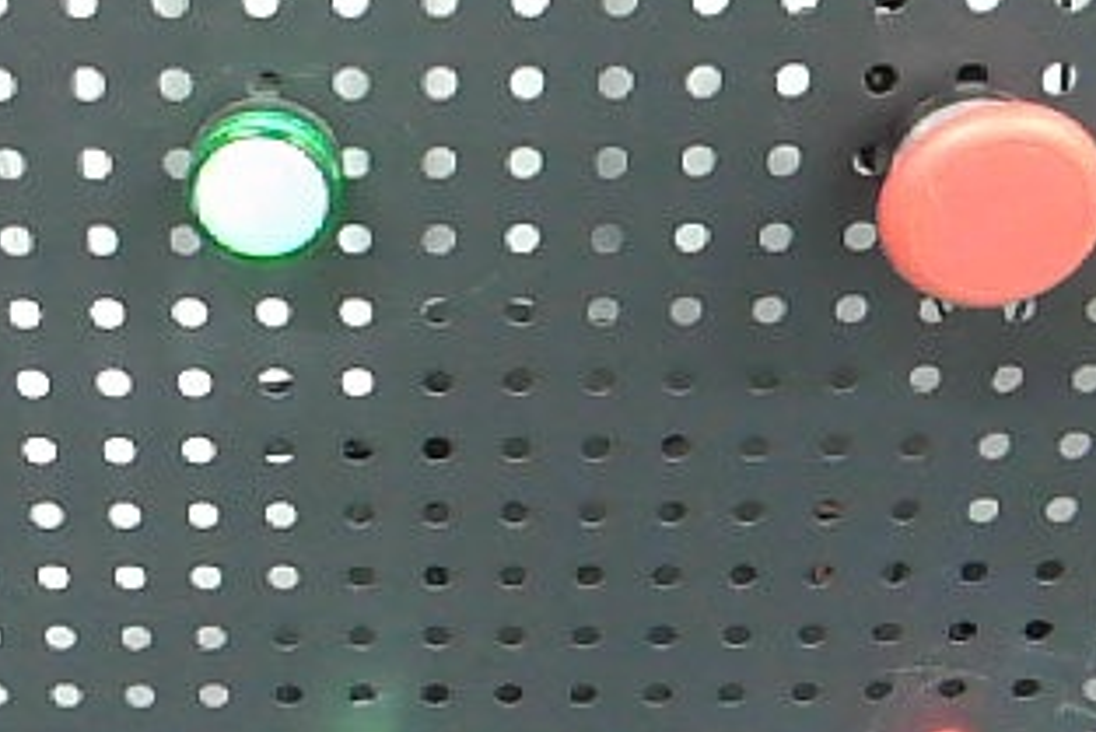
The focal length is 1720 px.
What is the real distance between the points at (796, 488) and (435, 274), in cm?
8.7
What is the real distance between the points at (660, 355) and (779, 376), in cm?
2.4
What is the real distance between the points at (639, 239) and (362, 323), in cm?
5.5
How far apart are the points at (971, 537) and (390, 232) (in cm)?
13.8
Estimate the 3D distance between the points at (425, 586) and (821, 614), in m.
0.083
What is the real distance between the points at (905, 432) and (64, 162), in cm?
17.2
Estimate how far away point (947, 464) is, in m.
0.347
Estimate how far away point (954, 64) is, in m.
0.307
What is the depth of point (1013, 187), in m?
0.293
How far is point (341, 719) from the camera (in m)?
0.373
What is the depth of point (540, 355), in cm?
33.3
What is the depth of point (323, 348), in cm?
33.2
